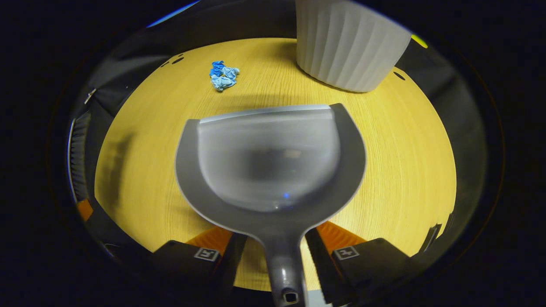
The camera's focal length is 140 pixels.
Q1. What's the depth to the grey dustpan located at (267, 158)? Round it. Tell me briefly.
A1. From the lens, the grey dustpan located at (267, 158) is about 16 centimeters away.

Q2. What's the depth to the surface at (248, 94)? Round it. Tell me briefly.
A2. From the lens, the surface at (248, 94) is about 20 centimeters away.

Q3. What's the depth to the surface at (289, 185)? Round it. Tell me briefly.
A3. From the lens, the surface at (289, 185) is about 15 centimeters away.

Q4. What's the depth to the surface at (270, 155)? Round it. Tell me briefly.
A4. From the lens, the surface at (270, 155) is about 16 centimeters away.

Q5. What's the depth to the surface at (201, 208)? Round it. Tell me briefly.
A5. From the lens, the surface at (201, 208) is about 11 centimeters away.

